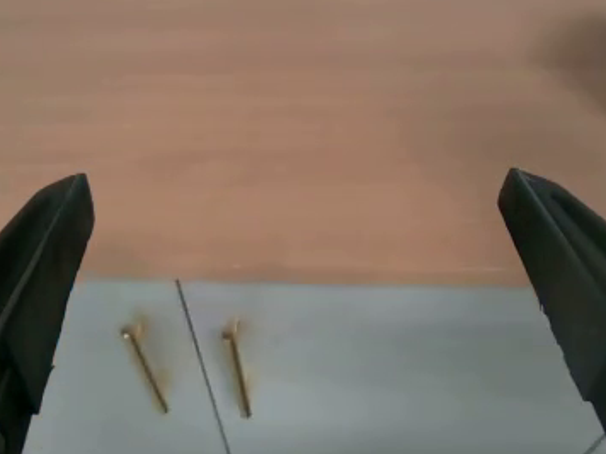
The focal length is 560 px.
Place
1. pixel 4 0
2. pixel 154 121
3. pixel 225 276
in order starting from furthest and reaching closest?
1. pixel 4 0
2. pixel 154 121
3. pixel 225 276

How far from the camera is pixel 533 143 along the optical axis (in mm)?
453

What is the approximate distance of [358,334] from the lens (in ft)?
1.427

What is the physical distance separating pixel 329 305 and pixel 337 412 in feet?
0.766

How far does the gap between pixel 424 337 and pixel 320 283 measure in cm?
12.2

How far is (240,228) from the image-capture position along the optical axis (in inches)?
15.58

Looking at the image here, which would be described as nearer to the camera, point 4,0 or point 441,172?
point 441,172

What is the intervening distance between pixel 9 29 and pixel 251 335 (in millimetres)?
460

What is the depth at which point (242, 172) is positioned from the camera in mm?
435

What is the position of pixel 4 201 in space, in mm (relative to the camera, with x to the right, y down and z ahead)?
(-236, -21, 418)

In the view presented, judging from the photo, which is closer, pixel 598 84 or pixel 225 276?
pixel 225 276

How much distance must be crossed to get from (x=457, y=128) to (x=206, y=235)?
22.8 cm

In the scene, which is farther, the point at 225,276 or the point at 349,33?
the point at 349,33

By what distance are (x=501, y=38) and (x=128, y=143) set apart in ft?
1.246

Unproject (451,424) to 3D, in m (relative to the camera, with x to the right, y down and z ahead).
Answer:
(0.160, 0.212, 0.610)

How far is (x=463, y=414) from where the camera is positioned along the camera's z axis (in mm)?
585

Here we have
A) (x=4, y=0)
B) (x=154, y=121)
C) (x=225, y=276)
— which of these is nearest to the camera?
(x=225, y=276)

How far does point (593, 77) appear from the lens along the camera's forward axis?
513mm

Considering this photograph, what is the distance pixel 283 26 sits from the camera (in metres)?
0.585

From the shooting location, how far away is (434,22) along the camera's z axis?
0.584 m

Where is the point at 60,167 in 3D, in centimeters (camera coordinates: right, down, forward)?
(-20.1, -5.0, 44.2)

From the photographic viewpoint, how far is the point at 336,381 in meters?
0.515

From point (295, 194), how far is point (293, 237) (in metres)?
0.042
